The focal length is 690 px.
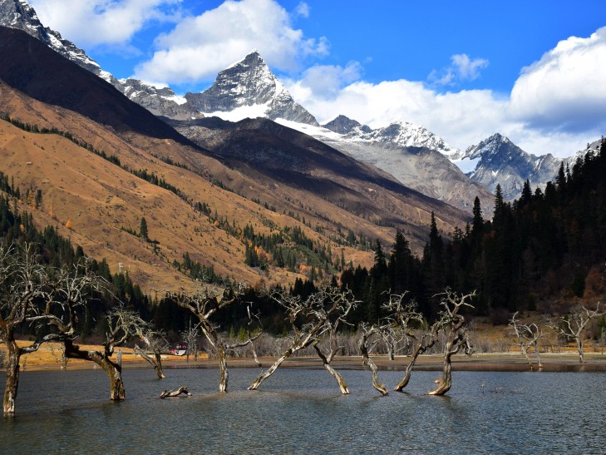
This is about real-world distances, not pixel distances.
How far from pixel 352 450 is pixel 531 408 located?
24.2 meters

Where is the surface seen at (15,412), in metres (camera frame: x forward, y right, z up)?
(64.10, -26.91, -17.27)

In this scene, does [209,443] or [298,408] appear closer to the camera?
[209,443]

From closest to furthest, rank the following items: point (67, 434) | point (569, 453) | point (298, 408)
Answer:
point (569, 453), point (67, 434), point (298, 408)

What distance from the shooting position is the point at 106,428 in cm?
5273

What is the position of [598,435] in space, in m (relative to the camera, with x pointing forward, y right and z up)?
(46.12, 19.81, -13.96)

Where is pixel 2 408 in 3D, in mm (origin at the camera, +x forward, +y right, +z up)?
(67908, -29827, -17885)

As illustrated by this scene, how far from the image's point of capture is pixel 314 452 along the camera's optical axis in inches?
1663

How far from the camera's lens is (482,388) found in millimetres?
76435

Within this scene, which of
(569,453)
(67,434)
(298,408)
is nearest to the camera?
(569,453)

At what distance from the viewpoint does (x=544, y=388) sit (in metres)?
75.0

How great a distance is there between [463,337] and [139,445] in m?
38.6

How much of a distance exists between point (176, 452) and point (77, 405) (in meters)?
31.4

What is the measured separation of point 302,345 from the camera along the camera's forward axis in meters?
72.1

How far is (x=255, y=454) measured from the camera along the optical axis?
138 feet

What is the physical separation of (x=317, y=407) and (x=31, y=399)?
35299 millimetres

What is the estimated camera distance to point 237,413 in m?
60.4

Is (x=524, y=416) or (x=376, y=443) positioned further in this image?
(x=524, y=416)

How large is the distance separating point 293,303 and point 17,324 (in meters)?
29.4

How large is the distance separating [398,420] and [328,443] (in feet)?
35.3

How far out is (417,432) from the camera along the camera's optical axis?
48930 mm

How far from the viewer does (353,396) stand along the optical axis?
240 feet

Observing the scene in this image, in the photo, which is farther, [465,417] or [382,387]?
[382,387]
